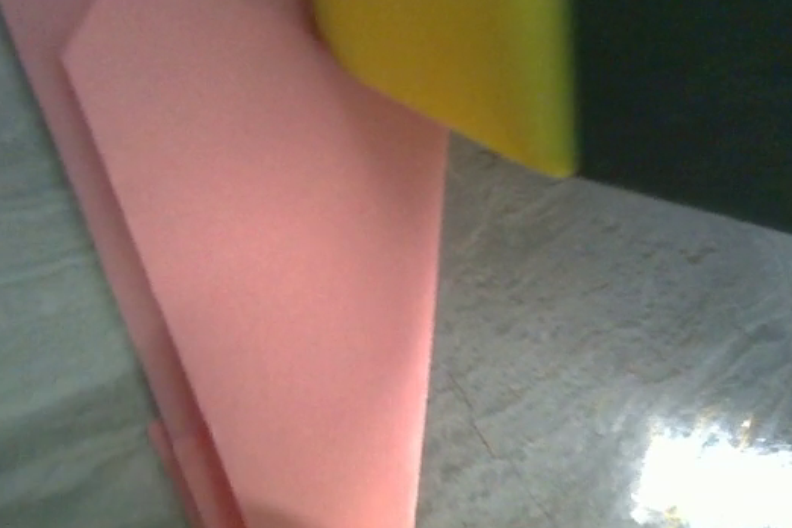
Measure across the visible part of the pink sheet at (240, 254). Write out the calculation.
True span ≈ 4.9 cm
Opposite edges: (118, 298), (441, 183)
Apparent span = √((441 − 118)² + (298 − 183)²) = 343 px
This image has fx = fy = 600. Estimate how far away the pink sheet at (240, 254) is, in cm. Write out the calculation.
Distance = focal length × true span ÷ apparent span = 600 × 4.9 ÷ 343 = 8.6 cm
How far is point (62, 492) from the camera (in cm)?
6.9
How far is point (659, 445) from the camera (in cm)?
15.4
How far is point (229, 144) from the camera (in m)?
0.074
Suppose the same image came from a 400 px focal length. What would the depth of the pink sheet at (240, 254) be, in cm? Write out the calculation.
Distance = focal length × true span ÷ apparent span = 400 × 4.9 ÷ 343 = 5.7 cm
